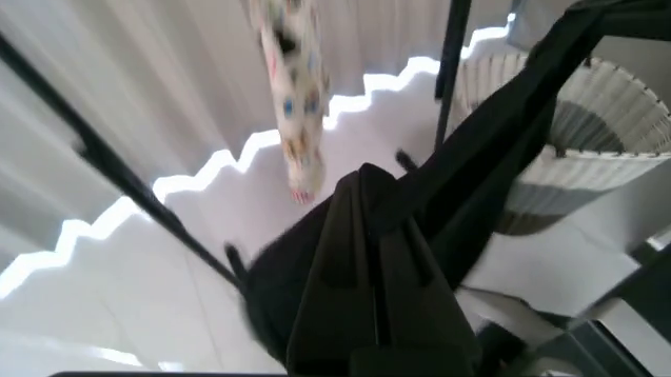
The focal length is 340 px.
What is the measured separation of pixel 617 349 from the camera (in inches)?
18.33

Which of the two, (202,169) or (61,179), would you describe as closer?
(61,179)

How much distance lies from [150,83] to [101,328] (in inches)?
29.41

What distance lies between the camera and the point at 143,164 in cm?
114.0

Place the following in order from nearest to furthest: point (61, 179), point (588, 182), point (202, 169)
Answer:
1. point (588, 182)
2. point (61, 179)
3. point (202, 169)

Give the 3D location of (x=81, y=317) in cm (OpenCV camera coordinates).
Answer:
(-78.5, 39.9, 103.4)

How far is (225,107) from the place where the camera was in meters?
1.137

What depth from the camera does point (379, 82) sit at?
57.38 inches

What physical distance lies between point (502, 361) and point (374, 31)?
3.645 feet

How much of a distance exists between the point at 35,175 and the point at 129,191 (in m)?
0.653

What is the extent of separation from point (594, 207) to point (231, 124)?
1253 mm

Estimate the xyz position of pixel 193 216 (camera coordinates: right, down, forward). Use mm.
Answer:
(-504, 99, 1201)

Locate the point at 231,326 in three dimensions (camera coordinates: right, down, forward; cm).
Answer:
(-31.2, 41.2, 100.9)

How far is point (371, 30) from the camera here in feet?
4.101

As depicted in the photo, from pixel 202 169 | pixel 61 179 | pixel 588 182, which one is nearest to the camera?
pixel 588 182

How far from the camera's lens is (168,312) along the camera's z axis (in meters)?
1.034

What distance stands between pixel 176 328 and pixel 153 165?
1.768 ft

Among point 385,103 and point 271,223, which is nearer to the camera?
point 271,223

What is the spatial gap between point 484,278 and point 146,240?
3.618 feet

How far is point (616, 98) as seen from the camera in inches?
33.93

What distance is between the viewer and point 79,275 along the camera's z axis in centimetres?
109.9

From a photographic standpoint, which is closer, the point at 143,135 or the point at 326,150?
the point at 143,135

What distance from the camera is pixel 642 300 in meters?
0.487
